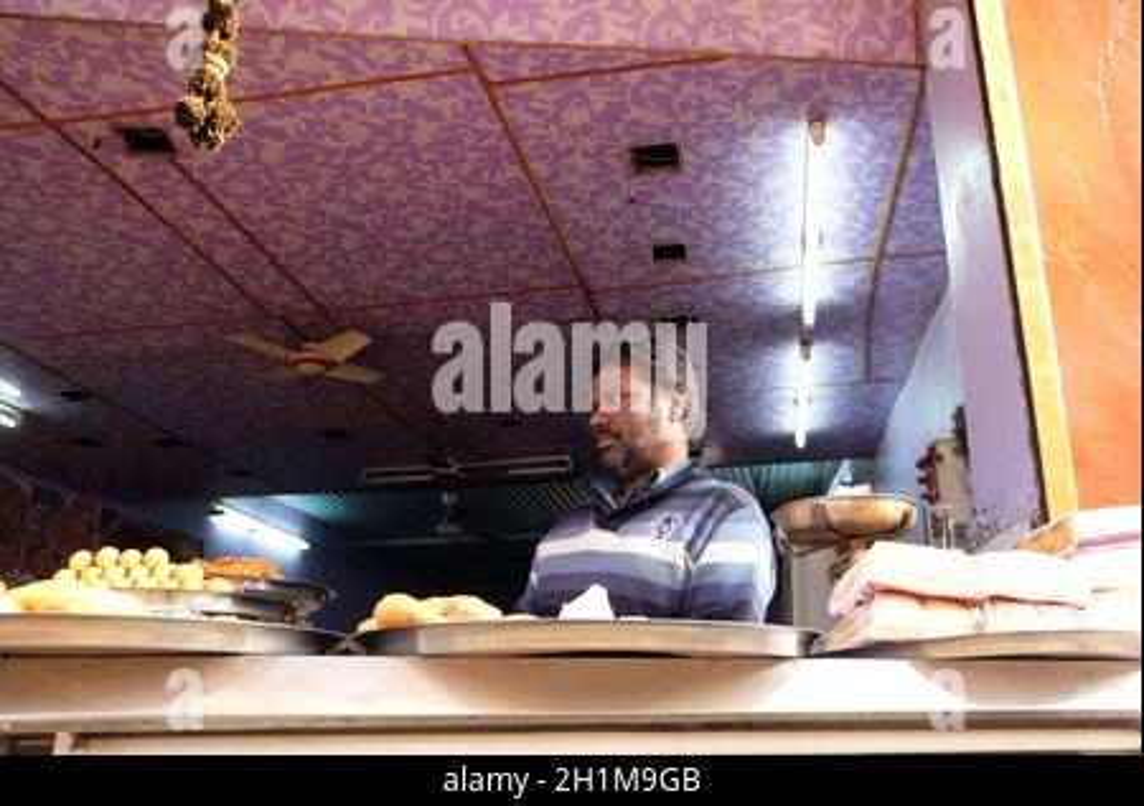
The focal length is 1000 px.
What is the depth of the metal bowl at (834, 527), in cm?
180.8
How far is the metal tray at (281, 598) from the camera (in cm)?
278.9
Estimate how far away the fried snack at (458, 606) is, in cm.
120.4
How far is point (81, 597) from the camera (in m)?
1.105
